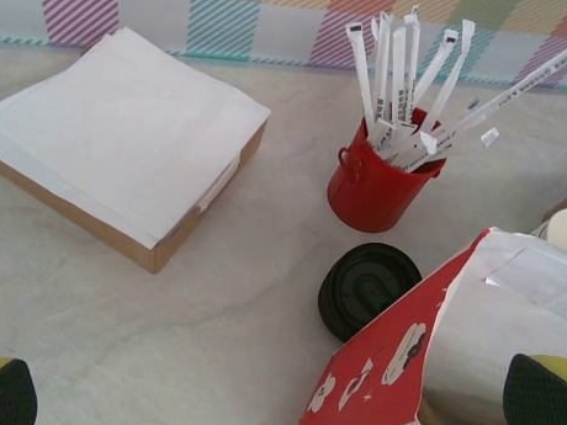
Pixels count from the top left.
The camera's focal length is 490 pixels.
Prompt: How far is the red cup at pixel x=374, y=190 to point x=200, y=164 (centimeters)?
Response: Approximately 17.5 cm.

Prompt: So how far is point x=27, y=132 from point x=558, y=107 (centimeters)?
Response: Approximately 75.4 cm.

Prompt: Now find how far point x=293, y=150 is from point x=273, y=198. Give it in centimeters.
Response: Approximately 7.8 cm.

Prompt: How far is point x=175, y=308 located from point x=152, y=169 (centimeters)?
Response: Approximately 13.3 cm.

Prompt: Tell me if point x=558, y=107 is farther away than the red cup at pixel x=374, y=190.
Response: Yes.

